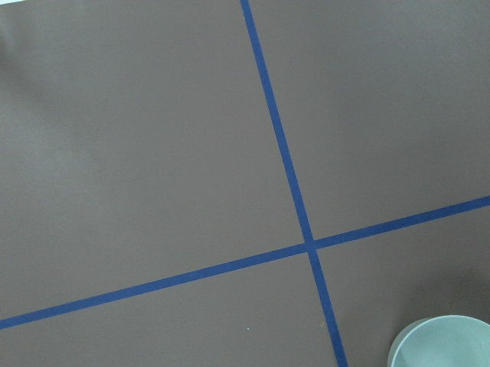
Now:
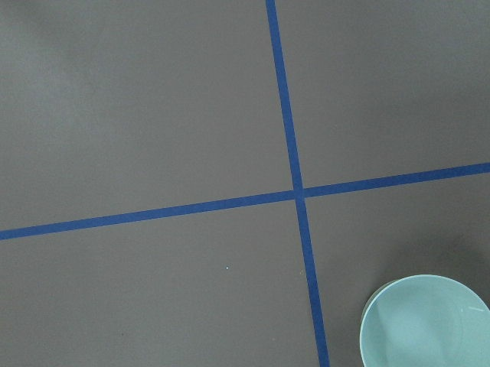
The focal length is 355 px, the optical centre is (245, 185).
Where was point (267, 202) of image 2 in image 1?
[280, 258]
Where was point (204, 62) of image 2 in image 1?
[205, 129]
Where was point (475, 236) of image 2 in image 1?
[485, 269]
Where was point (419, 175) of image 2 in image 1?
[423, 216]
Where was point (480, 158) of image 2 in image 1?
[477, 193]
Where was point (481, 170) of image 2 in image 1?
[481, 205]
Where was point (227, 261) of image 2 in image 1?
[247, 322]
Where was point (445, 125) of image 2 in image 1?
[440, 165]
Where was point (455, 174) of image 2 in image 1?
[457, 211]
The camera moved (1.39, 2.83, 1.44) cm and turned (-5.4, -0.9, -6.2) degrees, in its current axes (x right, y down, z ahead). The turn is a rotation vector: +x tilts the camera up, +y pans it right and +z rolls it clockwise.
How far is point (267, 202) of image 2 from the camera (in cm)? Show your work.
Match in image 1: (280, 258)
Lens distortion: small
Corrected for the turn = (280, 258) rotated by (5.4, 0.9, 6.2) degrees = (279, 227)
Parallax in y = 227 - 202 = 25 px
Pixels from centre = 227 - 185 = 42 px
Depth = (focal length * move down - pixels from centre * move ahead) / parallax = (355 * 2.83 - 42 * 1.44) / 25 = (1004.65 - 60.48) / 25 = 944.17 / 25 = 37.8 cm
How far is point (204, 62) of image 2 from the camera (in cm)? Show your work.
Match in image 1: (205, 129)
Lens distortion: small
Corrected for the turn = (205, 129) rotated by (5.4, 0.9, 6.2) degrees = (218, 90)
Parallax in y = 90 - 62 = 28 px
Pixels from centre = 90 - 185 = -95 px
Depth = (focal length * move down - pixels from centre * move ahead) / parallax = (355 * 2.83 - (-95) * 1.44) / 28 = (1004.65 - (-136.8)) / 28 = 1141.45 / 28 = 40.8 cm
